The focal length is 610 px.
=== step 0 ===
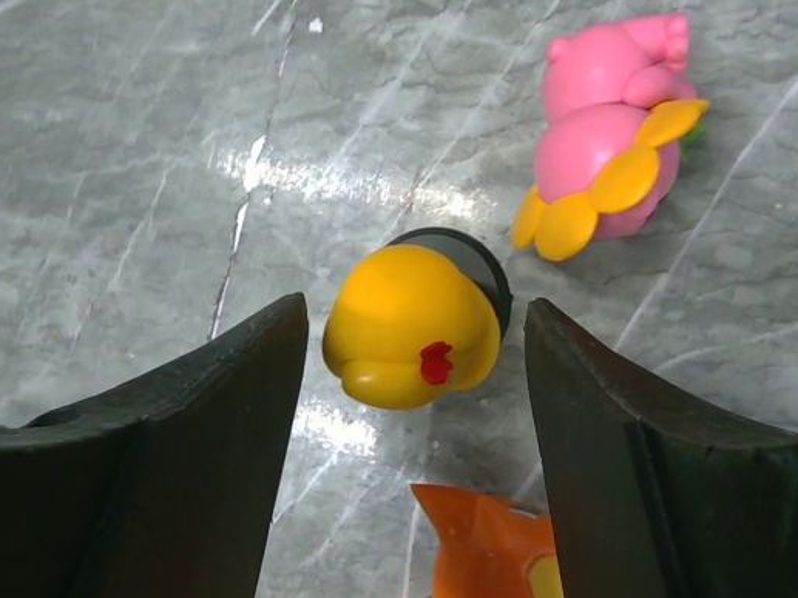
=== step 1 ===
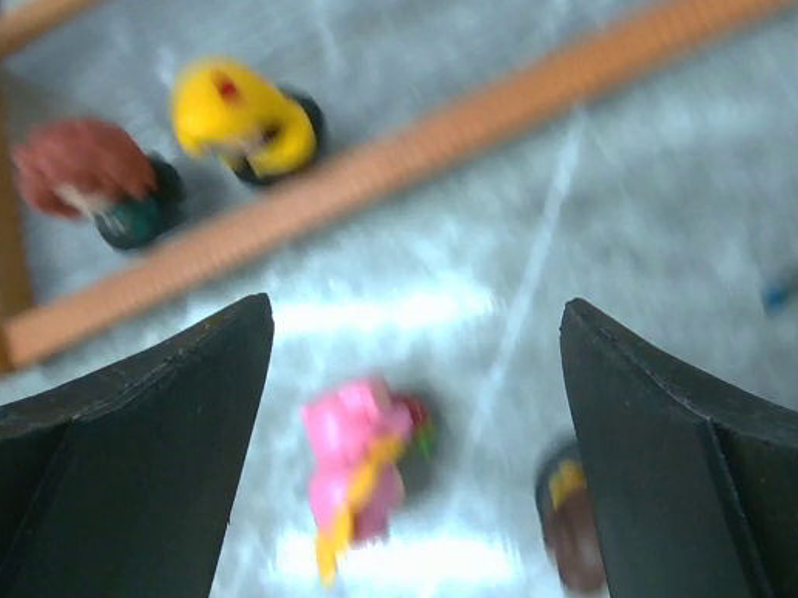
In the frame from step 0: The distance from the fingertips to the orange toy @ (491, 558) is 6 cm.
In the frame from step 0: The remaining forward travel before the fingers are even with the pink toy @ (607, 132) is 3 cm.
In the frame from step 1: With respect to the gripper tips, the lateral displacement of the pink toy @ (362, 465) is 2 cm left.
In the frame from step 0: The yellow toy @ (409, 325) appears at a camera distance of 13 cm.
